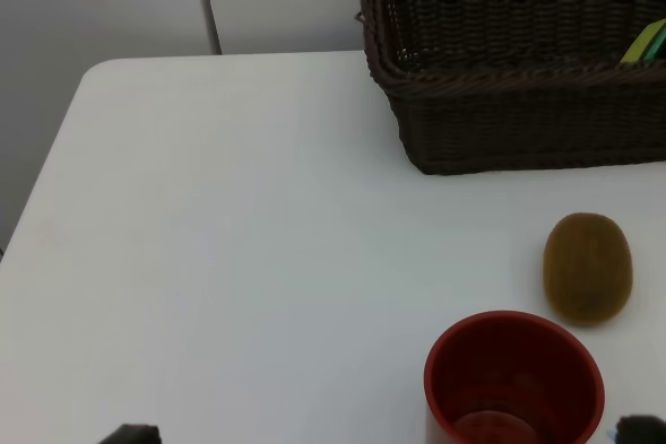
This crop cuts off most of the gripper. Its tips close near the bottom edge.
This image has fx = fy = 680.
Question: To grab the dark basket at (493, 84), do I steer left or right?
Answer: right

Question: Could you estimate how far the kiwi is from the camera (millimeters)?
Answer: 441

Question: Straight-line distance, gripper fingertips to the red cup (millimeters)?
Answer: 279

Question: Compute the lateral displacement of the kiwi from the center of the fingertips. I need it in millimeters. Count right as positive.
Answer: 138

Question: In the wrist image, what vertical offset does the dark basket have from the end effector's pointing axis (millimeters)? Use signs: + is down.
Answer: -14

